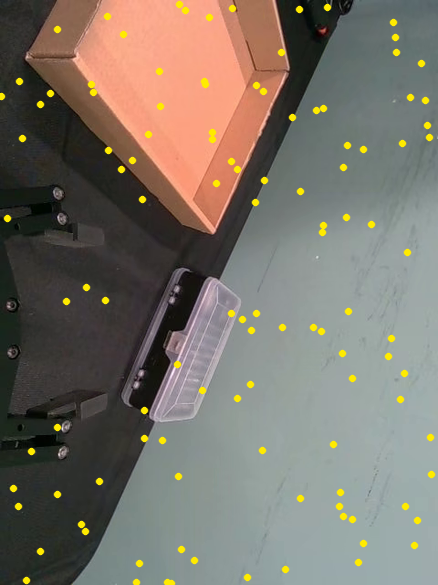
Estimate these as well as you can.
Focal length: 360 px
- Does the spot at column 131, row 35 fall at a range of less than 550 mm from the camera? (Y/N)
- Y.
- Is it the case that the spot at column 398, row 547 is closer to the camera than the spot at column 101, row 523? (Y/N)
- N.
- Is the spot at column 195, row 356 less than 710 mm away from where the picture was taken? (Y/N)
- Y.
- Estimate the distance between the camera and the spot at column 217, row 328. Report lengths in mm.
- Around 403 mm.
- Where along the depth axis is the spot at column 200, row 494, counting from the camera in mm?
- Around 651 mm.
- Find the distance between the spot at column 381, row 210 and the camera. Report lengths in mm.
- Around 713 mm.
